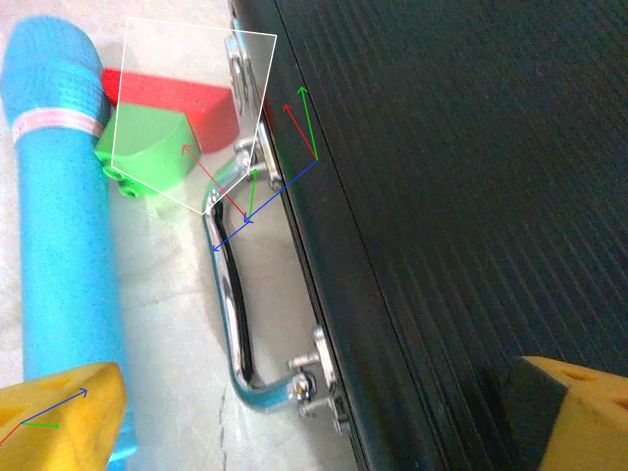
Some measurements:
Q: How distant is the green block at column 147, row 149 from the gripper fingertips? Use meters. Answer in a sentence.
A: Measured from the fingertips, the green block at column 147, row 149 is 0.13 metres away.
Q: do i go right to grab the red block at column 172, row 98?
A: no
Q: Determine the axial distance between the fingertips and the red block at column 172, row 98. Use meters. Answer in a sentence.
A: Counting only the direction the gripper points, the red block at column 172, row 98 is ahead of the jaw tips by 0.12 metres.
